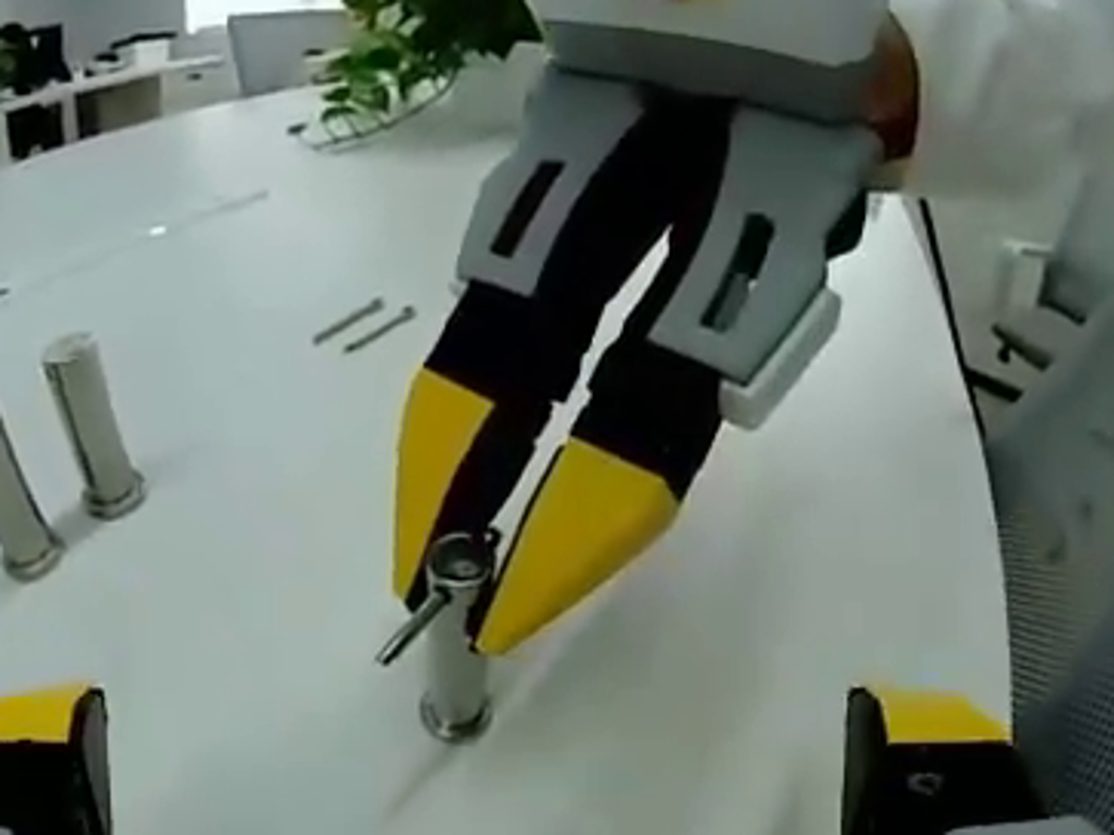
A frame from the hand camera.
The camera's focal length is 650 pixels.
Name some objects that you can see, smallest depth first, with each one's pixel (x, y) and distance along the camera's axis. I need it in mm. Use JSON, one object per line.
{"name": "silver metal cylinder", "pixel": [455, 701], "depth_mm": 148}
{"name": "silver metal cylinder", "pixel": [72, 366], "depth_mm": 179}
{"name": "gray mesh chair", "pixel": [271, 50], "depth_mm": 1430}

